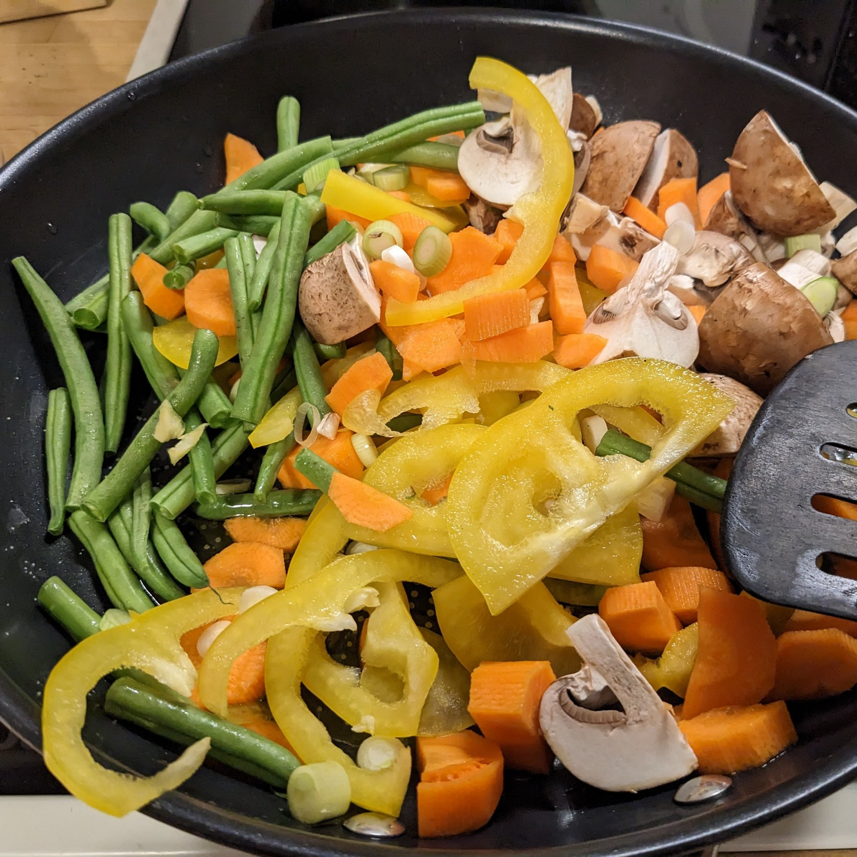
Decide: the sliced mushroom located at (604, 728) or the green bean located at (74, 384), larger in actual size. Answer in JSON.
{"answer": "green bean"}
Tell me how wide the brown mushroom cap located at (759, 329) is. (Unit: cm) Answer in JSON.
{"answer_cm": 3.3}
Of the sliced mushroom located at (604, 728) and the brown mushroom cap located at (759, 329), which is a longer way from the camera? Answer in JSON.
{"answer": "brown mushroom cap"}
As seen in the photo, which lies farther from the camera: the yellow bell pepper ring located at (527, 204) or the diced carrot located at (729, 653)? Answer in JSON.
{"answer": "yellow bell pepper ring"}
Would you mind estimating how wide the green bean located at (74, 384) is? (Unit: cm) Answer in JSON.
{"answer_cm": 0.7}
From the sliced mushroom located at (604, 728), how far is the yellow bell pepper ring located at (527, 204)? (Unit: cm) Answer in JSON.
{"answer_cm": 14.1}
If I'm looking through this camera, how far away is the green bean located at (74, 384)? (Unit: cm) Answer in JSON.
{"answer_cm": 27.1}
